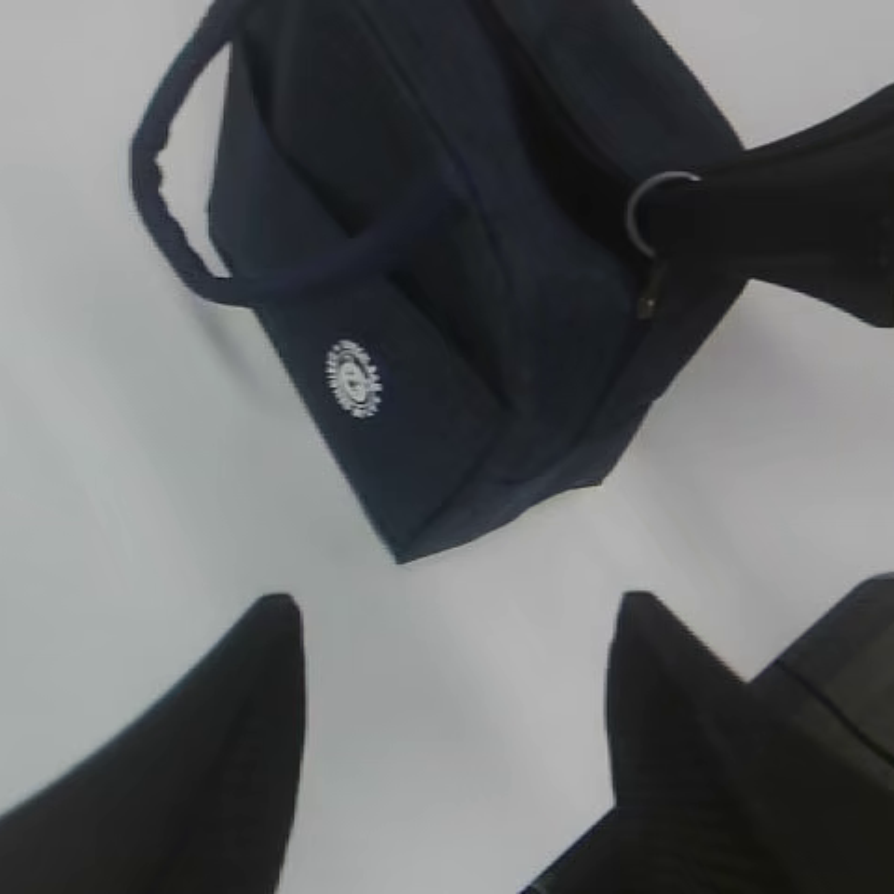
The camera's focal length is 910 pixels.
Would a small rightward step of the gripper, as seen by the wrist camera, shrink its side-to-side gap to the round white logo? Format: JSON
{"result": "no"}

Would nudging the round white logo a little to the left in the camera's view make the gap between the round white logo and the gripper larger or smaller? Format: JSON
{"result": "larger"}

